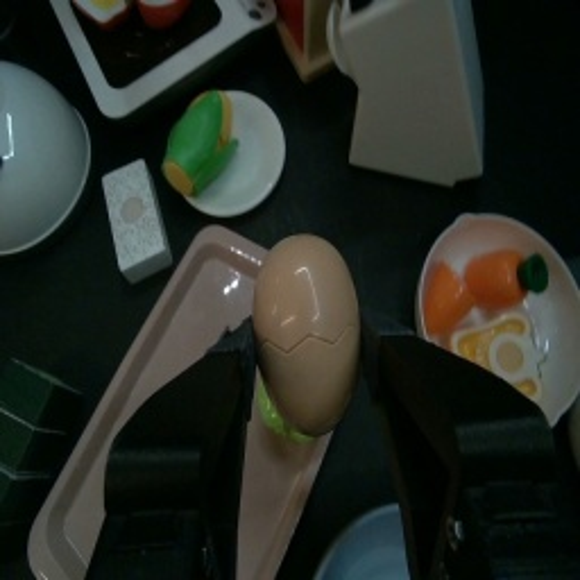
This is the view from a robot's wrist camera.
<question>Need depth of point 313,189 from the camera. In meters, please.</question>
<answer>0.30 meters</answer>
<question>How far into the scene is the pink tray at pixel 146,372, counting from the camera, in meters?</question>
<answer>0.26 meters</answer>
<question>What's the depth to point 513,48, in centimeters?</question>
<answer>35 centimeters</answer>
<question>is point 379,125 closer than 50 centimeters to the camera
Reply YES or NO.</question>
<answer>YES</answer>
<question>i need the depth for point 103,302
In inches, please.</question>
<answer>11 inches</answer>
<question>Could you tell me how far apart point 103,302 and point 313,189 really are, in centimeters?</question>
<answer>18 centimeters</answer>
